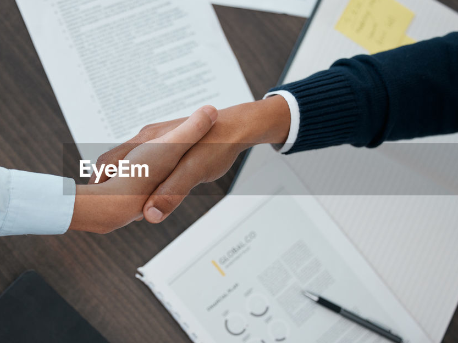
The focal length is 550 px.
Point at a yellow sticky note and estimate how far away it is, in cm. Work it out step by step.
Pixel: (374, 20)
Edge pixels: (346, 5), (413, 40)
Span in the image = √((413 − 346)² + (40 − 5)²) = 76 px
Physical span ≈ 9.7 cm
Depth = focal length × physical span / span in the image = 550 × 9.7 / 76 = 70.2 cm
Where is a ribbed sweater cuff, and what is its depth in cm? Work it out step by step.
Pixel: (324, 110)
Edge pixels: (323, 147), (324, 70)
Span in the image = √((324 − 323)² + (147 − 70)²) = 77 px
Physical span ≈ 8.5 cm
Depth = focal length × physical span / span in the image = 550 × 8.5 / 77 = 60.7 cm
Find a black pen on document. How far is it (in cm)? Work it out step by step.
Pixel: (354, 318)
Edge pixels: (303, 292), (402, 341)
Span in the image = √((402 − 303)² + (341 − 292)²) = 110 px
Physical span ≈ 12.5 cm
Depth = focal length × physical span / span in the image = 550 × 12.5 / 110 = 62.5 cm
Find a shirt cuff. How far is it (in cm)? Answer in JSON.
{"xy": [39, 204], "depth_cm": 52.9}
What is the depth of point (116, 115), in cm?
63.8
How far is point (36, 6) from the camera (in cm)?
64.1
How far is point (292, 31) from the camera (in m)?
0.693
